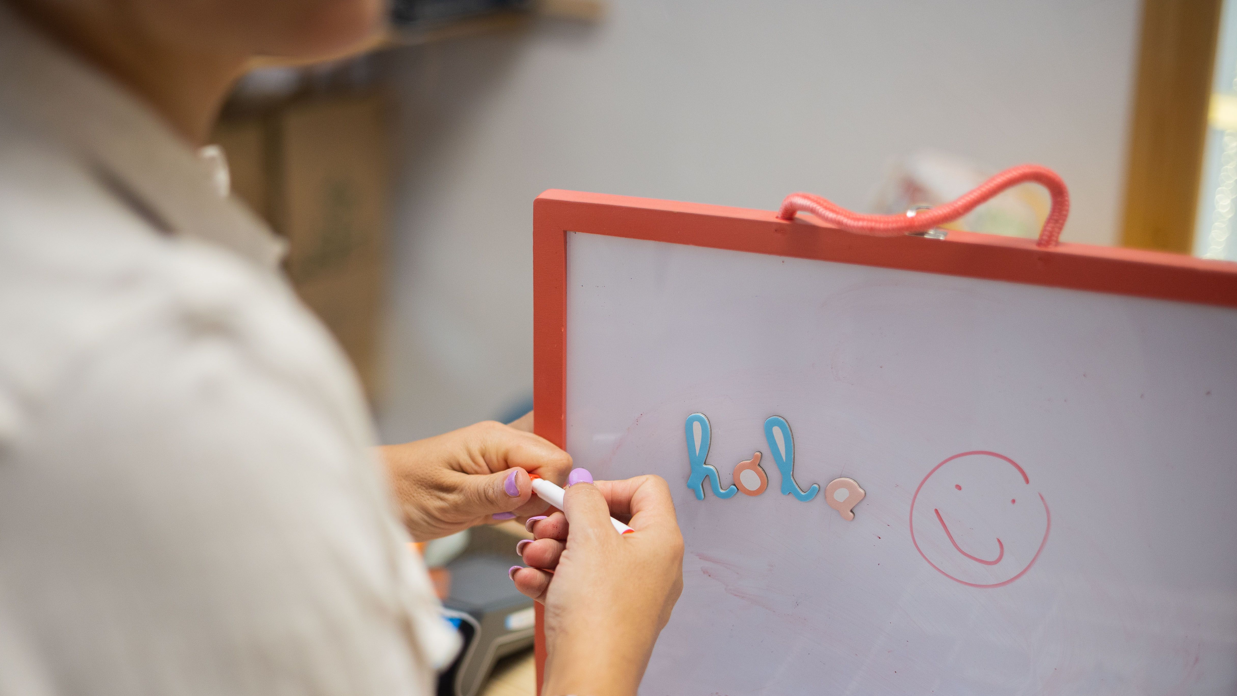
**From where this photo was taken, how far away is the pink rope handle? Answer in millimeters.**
In this image, the depth of the pink rope handle is roughly 842 mm.

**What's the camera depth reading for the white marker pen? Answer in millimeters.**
Relative to the camera, the white marker pen sits at a depth of 928 mm.

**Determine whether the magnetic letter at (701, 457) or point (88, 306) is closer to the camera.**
Of the magnetic letter at (701, 457) and point (88, 306), the shallower in depth is point (88, 306).

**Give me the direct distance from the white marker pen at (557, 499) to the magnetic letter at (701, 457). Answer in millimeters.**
The straight-line distance between the white marker pen at (557, 499) and the magnetic letter at (701, 457) is 88 mm.

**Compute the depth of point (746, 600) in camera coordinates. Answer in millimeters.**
Point (746, 600) appears at a camera distance of 957 mm.

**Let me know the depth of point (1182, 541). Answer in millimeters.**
The camera is separated from point (1182, 541) by 850 mm.

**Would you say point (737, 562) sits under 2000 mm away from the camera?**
Yes

